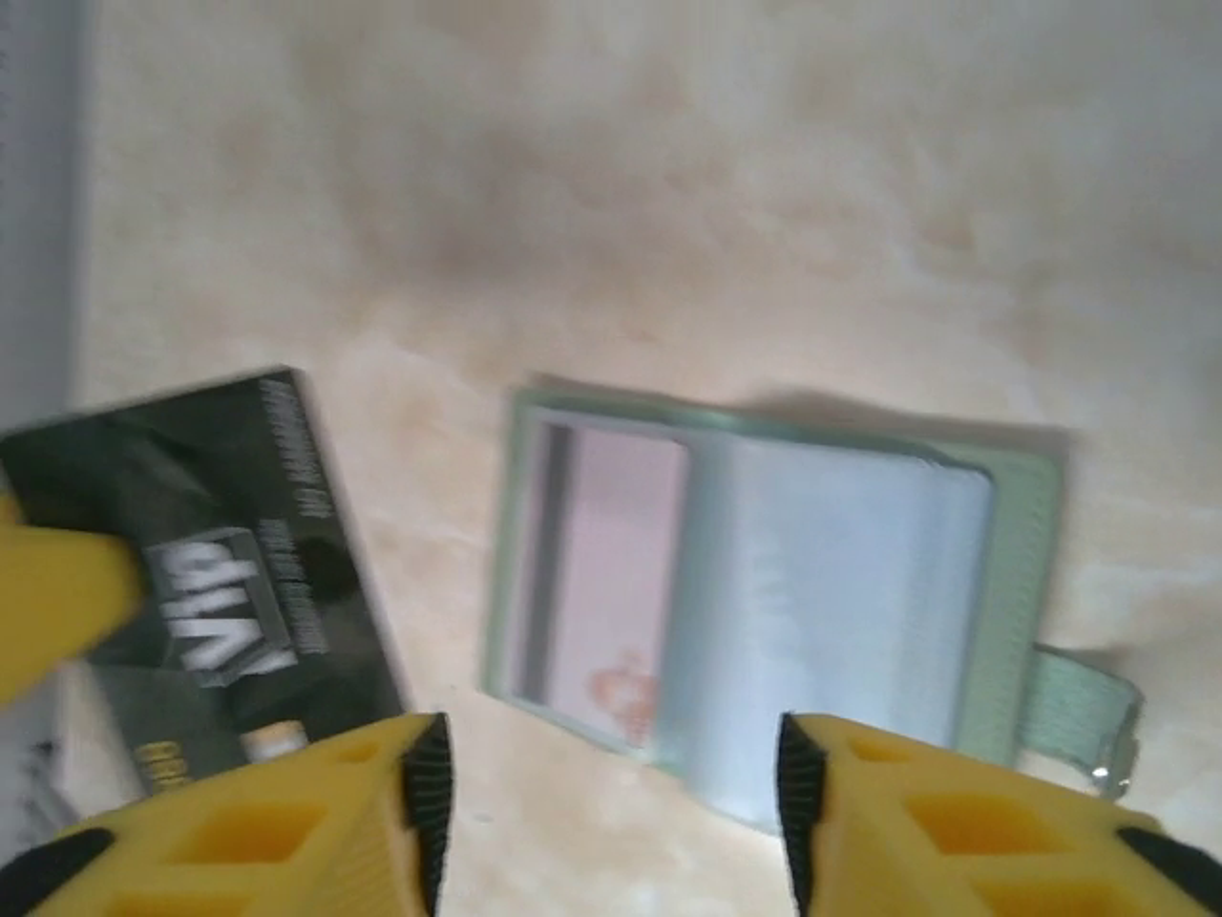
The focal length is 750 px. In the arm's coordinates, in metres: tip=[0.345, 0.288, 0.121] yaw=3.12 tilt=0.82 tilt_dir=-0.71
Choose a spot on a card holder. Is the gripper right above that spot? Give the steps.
Card holder: pixel (715, 572)
Spot straight below the gripper: (890, 633)
Error right in the picture ≈ -0.045 m
Error up in the picture ≈ 0.011 m
Picture right, in the arm's axes = (cos(yaw), sin(yaw)) = (cos(3.12), sin(3.12)) = (-1.000, 0.022)
Picture up, in the arm's axes = (-sin(yaw), cos(yaw)) = (-0.022, -1.000)
Move = error right × picture right + error up × picture up = -0.045 × (-1.000, 0.022) + 0.011 × (-0.022, -1.000) = (0.045, -0.012) m
New position = tip + move = (0.345, 0.288) + (0.045, -0.012) = (0.390, 0.276) m
Distance to move = √(0.045² + (-0.012)²) = 0.047 m
Lined up (within 0.02 m)? 0.047 ≥ 0.02, so no
